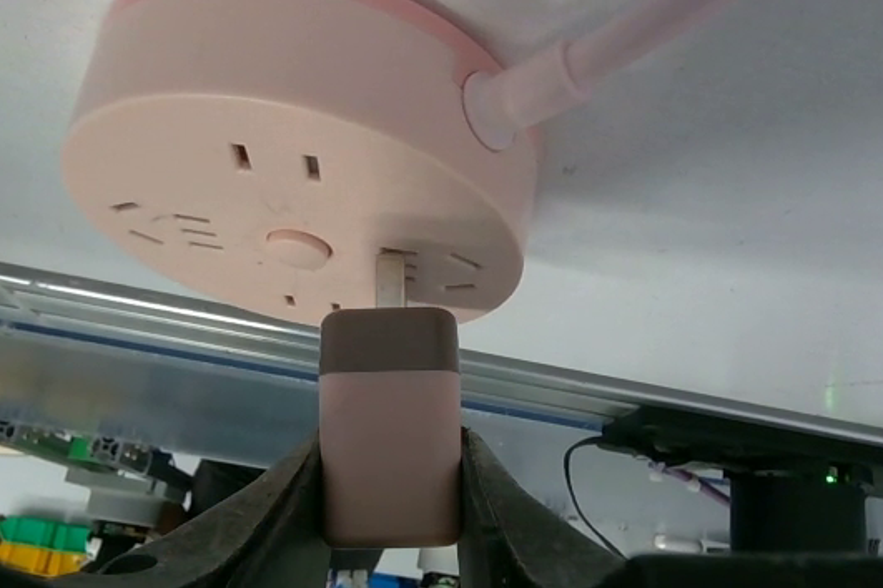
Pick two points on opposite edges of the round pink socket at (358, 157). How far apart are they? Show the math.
Physical size ≈ 8.5 cm
Edge pixels: (84, 85), (532, 204)
Size in pixels = √((532 - 84)² + (204 - 85)²) = 464 px
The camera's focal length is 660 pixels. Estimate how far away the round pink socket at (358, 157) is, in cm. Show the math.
Depth = focal length × physical size / size in pixels = 660 × 8.5 / 464 = 12.1 cm
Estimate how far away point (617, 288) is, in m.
0.203
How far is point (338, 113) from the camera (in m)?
0.101
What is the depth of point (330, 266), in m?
0.153
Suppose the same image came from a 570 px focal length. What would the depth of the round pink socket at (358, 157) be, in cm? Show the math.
Depth = focal length × physical size / size in pixels = 570 × 8.5 / 464 = 10.4 cm
